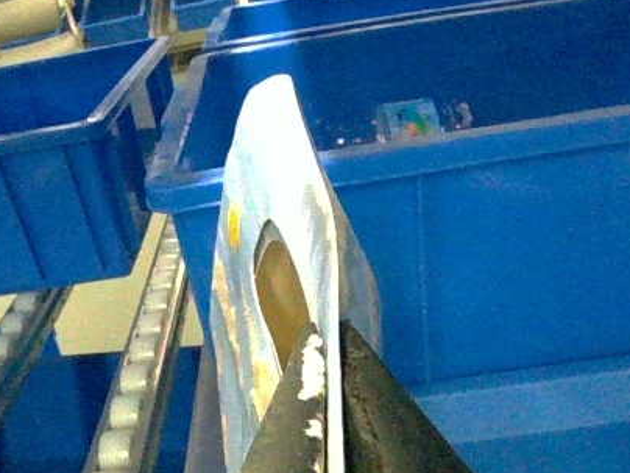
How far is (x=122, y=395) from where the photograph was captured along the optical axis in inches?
18.75

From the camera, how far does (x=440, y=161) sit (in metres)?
0.312

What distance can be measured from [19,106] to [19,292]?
389 millimetres

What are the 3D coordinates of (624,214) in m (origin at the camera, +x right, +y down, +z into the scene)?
(0.164, -0.012, 0.346)

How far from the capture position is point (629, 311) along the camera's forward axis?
1.243 feet

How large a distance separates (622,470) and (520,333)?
87 millimetres

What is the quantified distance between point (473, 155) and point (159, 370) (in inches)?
12.70

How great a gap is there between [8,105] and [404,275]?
2.538ft

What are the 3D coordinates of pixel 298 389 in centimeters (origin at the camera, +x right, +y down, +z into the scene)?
(-0.2, 1.9, 8.1)

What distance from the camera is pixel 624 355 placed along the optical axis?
0.391m

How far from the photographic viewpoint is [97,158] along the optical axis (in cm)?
57.1

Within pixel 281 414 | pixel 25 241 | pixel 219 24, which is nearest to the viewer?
pixel 281 414

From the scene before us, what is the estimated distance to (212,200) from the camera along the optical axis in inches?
12.13

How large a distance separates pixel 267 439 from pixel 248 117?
11.0 centimetres

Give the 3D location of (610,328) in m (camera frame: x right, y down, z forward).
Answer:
(0.172, 0.053, 0.383)

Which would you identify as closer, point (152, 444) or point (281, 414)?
point (281, 414)

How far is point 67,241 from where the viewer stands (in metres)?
0.607

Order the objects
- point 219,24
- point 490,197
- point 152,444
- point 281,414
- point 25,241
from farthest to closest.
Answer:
point 219,24
point 25,241
point 152,444
point 490,197
point 281,414

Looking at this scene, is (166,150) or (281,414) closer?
(281,414)

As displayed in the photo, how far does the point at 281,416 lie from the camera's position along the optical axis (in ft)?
0.251

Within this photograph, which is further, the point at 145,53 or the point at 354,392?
the point at 145,53

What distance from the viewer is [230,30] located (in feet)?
2.662

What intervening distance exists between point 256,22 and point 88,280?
45.2 cm
